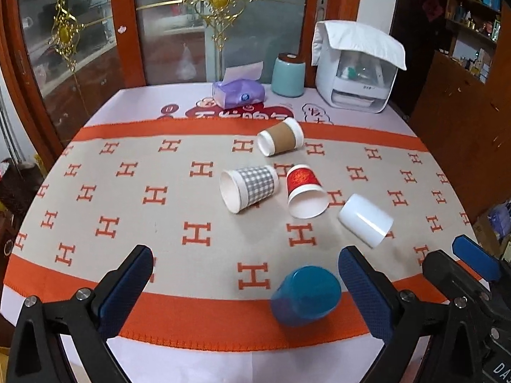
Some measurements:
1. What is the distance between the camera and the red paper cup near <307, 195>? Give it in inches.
13.9 inches.
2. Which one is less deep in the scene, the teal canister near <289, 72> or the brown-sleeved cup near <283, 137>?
The brown-sleeved cup.
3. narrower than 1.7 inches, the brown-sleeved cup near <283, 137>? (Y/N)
N.
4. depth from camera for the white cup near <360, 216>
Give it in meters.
0.325 meters.
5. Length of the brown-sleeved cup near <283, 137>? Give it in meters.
0.102 meters.
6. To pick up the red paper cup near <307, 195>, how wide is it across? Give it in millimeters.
59 millimeters.
